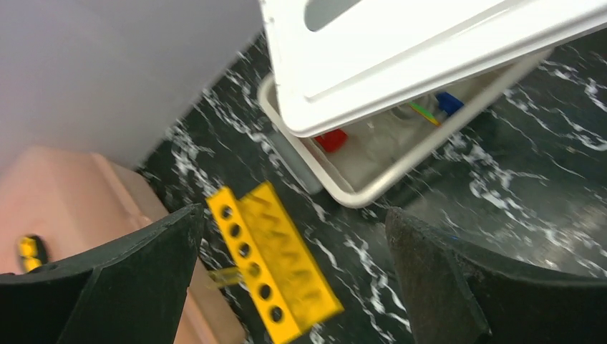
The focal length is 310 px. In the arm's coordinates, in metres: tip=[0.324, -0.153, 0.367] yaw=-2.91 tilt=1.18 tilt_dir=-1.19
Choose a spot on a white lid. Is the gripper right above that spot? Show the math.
White lid: at (407, 64)
Where the gripper would land: (374, 246)
Gap right in the picture ≈ 0.061 m
Gap up in the picture ≈ 0.108 m
Picture right, in the arm's axes = (cos(yaw), sin(yaw)) = (cos(-2.91), sin(-2.91)) = (-0.973, -0.230)
Picture up, in the arm's axes = (-sin(yaw), cos(yaw)) = (0.230, -0.973)
Move = gap right × picture right + gap up × picture up = 0.061 × (-0.973, -0.230) + 0.108 × (0.230, -0.973) = (-0.035, -0.119) m
Target = tip + move = (0.324, -0.153) + (-0.035, -0.119) = (0.289, -0.272) m
Length of the move = √((-0.035)² + (-0.119)²) = 0.124 m
Lined up (within 0.02 m)? 0.124 ≥ 0.02, so no
